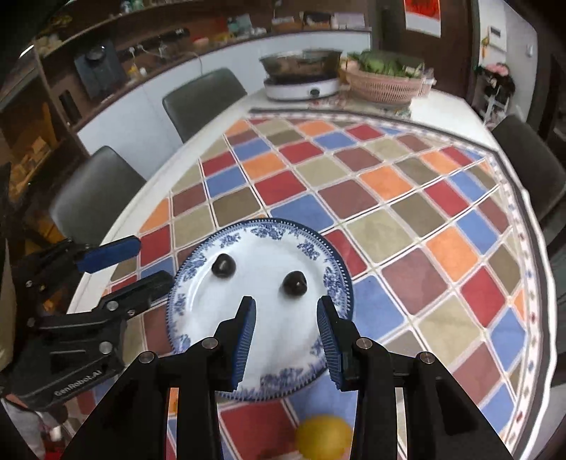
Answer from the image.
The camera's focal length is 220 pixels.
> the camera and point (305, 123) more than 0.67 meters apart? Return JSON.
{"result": false}
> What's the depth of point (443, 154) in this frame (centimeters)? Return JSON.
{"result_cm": 33.6}
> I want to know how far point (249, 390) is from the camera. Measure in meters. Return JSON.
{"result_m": 0.172}
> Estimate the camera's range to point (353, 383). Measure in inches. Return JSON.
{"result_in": 2.5}
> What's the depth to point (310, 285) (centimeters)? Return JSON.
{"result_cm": 23.3}
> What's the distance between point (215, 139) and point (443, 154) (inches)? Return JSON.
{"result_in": 20.7}
